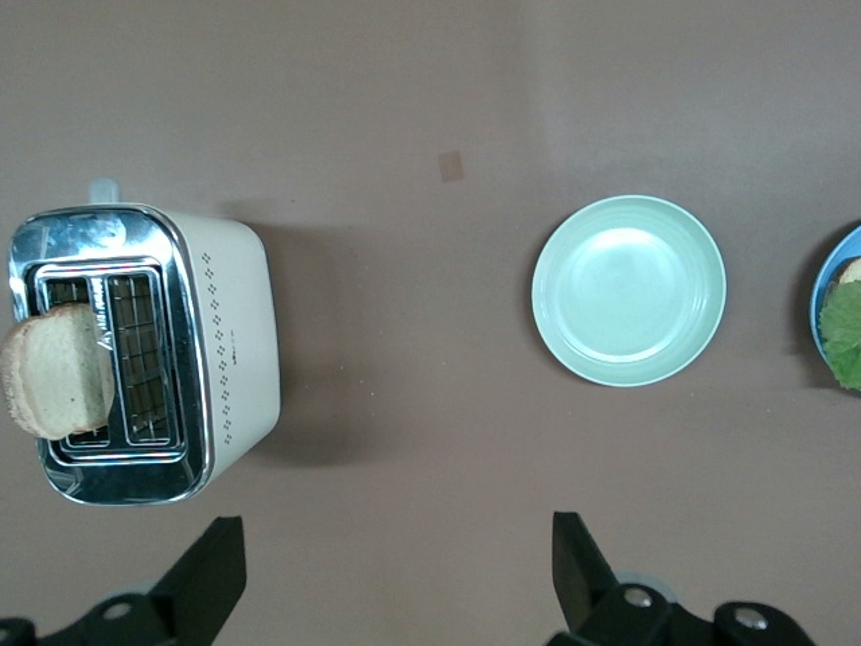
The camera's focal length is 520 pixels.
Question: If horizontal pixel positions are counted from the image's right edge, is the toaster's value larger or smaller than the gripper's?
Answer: larger

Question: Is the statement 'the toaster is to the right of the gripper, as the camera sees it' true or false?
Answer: false

